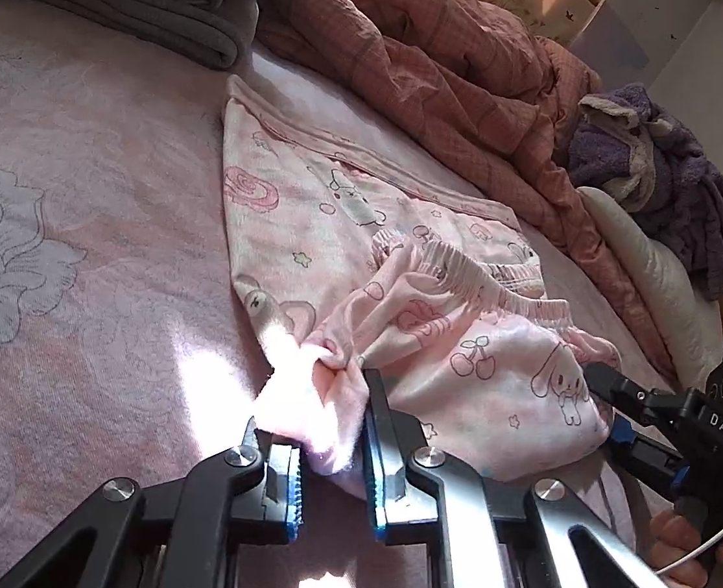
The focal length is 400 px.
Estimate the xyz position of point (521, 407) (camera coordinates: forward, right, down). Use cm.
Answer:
(14.5, 6.4, 4.5)

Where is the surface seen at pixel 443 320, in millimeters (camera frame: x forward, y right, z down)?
(153, 32, 11)

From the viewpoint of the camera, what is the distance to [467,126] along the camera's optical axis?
0.50m

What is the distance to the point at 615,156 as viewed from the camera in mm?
581

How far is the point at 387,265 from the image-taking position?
6.39 inches

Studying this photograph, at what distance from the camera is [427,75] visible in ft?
1.44

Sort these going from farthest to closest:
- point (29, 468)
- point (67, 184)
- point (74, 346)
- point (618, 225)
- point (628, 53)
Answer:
point (628, 53), point (618, 225), point (67, 184), point (74, 346), point (29, 468)

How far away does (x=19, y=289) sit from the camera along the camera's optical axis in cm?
7.9

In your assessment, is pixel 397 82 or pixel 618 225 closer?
pixel 397 82

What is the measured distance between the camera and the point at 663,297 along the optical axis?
0.55 meters

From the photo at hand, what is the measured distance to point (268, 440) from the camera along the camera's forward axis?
8.9 centimetres

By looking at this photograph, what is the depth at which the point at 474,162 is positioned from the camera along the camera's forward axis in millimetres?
498

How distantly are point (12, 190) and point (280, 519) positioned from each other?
0.13 meters

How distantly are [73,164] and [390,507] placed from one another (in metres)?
0.15

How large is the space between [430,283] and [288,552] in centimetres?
11.2

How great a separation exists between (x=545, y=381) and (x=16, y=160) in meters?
0.23

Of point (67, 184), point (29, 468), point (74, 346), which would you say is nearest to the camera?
point (29, 468)

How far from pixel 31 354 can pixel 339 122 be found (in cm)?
31.7

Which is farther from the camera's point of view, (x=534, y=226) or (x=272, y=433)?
(x=534, y=226)

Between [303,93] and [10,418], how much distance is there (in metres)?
0.36

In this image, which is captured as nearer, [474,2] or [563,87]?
[474,2]

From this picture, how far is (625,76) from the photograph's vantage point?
4.314ft

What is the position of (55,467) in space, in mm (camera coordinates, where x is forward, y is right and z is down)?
(65, -68, 41)
